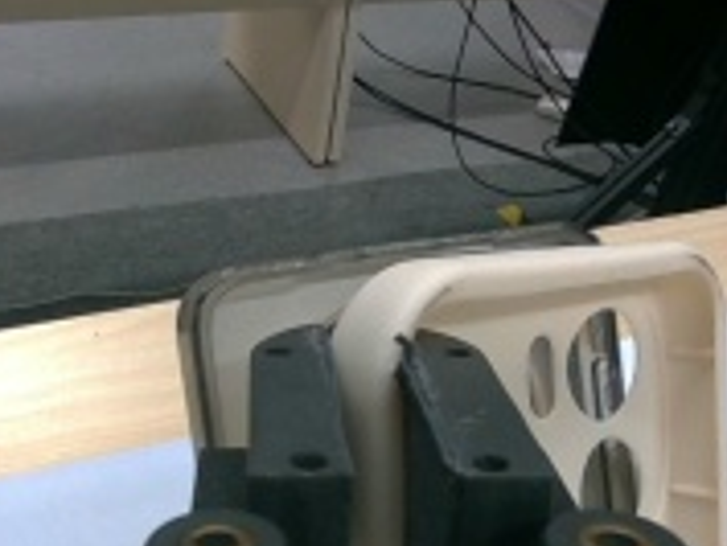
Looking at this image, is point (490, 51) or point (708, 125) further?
point (490, 51)

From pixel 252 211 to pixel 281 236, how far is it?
8.6cm

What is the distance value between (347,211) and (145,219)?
368 millimetres

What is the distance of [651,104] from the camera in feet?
5.112

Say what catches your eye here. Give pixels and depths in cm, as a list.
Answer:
- case (568, 404): 16.6 cm

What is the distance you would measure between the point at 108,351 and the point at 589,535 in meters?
0.304

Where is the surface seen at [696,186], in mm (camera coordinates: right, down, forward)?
(534, -136, 1508)

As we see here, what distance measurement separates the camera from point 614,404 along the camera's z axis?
0.173 meters

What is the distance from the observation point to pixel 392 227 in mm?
1646

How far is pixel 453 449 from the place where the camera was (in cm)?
8.1

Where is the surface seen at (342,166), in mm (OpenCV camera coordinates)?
(-45, -211, 1810)

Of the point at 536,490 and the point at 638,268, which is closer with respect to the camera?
the point at 536,490

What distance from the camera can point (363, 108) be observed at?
202.9cm

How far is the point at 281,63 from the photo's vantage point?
1868 millimetres

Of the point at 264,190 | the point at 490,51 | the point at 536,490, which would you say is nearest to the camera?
the point at 536,490

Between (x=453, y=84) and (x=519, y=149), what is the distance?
337mm

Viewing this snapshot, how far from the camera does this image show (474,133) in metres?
1.995

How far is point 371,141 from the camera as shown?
1912 mm
